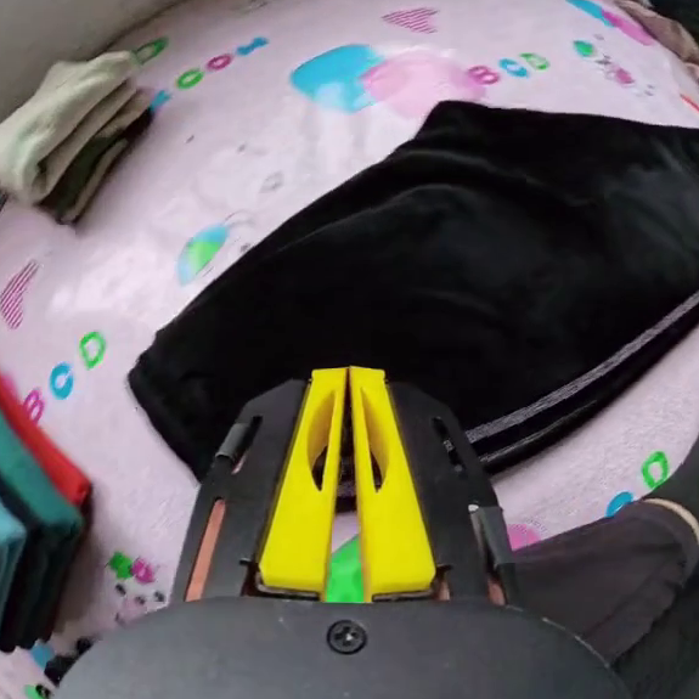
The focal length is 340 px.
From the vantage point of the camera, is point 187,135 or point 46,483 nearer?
point 46,483

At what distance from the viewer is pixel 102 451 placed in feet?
0.94

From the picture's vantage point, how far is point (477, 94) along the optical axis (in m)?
0.35

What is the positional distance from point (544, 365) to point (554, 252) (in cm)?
11.2

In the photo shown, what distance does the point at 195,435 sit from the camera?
22.7 cm

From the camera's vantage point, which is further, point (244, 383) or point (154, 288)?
point (154, 288)

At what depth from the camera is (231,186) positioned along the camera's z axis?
333 mm

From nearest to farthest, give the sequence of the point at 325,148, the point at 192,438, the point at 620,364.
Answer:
the point at 192,438, the point at 620,364, the point at 325,148

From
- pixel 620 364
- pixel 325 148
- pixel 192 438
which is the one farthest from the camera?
pixel 325 148

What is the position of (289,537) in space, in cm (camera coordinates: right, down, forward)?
(-1.3, 4.0, 6.5)

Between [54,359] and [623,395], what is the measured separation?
2.043 feet

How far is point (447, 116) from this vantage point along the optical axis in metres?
0.31

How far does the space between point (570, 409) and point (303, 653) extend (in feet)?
1.01

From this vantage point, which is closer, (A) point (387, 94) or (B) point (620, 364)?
(B) point (620, 364)

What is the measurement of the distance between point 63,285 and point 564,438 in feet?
1.88

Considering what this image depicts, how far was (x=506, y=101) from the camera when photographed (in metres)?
0.35

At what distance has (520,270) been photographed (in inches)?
11.31

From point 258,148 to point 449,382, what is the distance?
12.51 inches

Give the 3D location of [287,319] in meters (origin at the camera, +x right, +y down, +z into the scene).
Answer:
(-0.048, -0.024, 0.265)

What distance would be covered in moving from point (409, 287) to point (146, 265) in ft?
0.89

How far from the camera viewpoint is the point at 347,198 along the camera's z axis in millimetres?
307

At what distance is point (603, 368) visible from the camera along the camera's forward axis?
0.888 feet

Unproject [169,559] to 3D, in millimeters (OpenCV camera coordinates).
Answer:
(-174, 201, 264)
